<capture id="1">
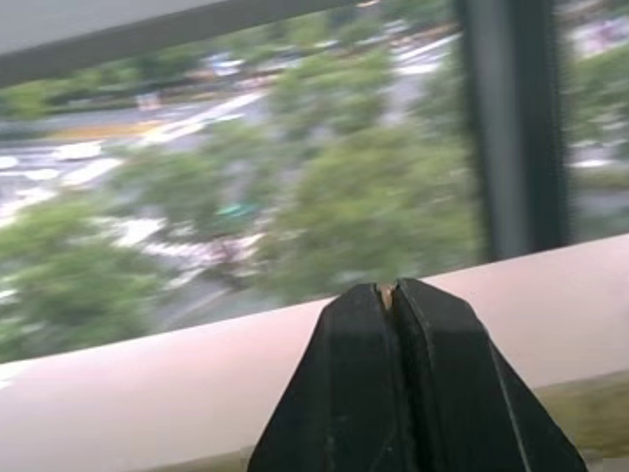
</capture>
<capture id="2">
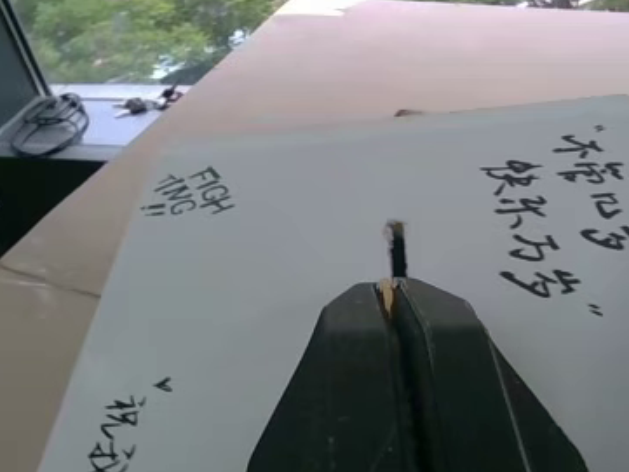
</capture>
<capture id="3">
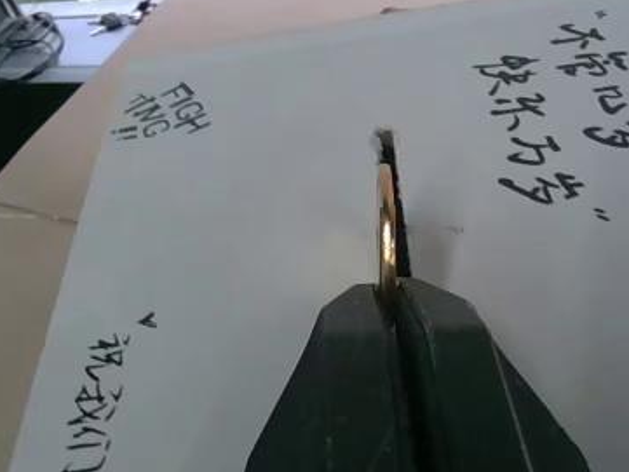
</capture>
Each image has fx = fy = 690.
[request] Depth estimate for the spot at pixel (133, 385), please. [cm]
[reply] 10.8 cm.
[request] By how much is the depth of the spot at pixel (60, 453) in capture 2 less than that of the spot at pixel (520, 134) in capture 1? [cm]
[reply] 82.9 cm.
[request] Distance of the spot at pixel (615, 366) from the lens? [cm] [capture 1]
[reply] 42.8 cm.
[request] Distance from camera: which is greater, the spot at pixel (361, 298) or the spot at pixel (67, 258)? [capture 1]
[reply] The spot at pixel (67, 258).
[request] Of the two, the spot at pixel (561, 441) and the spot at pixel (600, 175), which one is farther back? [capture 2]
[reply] The spot at pixel (600, 175).
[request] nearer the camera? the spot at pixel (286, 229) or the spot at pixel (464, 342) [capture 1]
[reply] The spot at pixel (464, 342).
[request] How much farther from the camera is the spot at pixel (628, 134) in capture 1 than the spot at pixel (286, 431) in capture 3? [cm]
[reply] 87.6 cm.
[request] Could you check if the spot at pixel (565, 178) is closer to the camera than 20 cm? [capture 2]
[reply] Yes.
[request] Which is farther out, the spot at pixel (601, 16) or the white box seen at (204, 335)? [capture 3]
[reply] The spot at pixel (601, 16).
